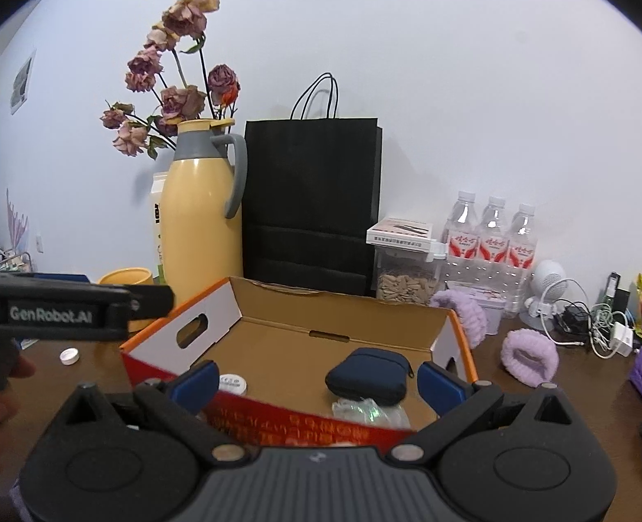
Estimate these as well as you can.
**Question:** I'm wondering how far the spot at pixel (202,85) is from the white round tin at pixel (231,383). Use m.
**Answer:** 0.698 m.

**Question:** Any idea how far the navy zip pouch at pixel (367,375) is from the white cap at pixel (68,355)? Use m.
**Answer:** 0.398 m.

**Question:** Guess how far the navy zip pouch at pixel (367,375) is from the lens. Use m.
**Answer:** 0.255 m.

**Question:** Estimate the distance from the camera to the white round tin at pixel (231,383). Use m.
**Answer:** 0.302 m.

**Question:** Is the spot at pixel (515,75) more distant from the camera than 0.7 m? Reply YES or NO.
**Answer:** NO.

**Question:** What's the z-distance of the open cardboard box at pixel (339,319) from the camera? Use m.
**Answer:** 0.421 m.

**Question:** Can you tell how far the white cap at pixel (68,355) is from the camera? Use m.
**Answer:** 0.300 m.

